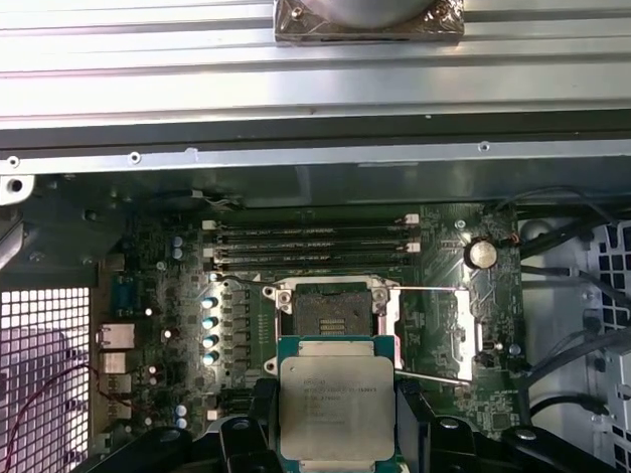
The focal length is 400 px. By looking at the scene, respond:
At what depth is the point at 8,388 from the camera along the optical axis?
0.192 meters

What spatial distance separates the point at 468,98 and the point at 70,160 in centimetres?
29.6

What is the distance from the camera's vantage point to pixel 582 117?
0.156 meters

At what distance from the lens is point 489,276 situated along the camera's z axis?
11.80 inches

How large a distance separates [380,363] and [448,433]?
45 mm

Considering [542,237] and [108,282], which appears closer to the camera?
[108,282]

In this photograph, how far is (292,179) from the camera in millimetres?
229

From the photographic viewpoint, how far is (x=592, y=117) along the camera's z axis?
0.512ft

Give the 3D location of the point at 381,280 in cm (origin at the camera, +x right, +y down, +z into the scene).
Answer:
(4.9, 3.2, 29.7)

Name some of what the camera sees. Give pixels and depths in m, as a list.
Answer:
- cpu cover (461, 322): 0.276 m

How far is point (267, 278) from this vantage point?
0.987 ft

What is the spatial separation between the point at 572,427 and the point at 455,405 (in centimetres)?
9.6

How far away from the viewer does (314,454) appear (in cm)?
14.8

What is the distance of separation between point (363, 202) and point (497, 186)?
0.303ft

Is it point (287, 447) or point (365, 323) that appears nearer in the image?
point (287, 447)

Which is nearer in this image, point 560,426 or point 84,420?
point 84,420

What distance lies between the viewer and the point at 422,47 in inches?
13.21

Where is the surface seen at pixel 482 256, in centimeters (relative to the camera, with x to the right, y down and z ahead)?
(12.3, 1.5, 29.5)
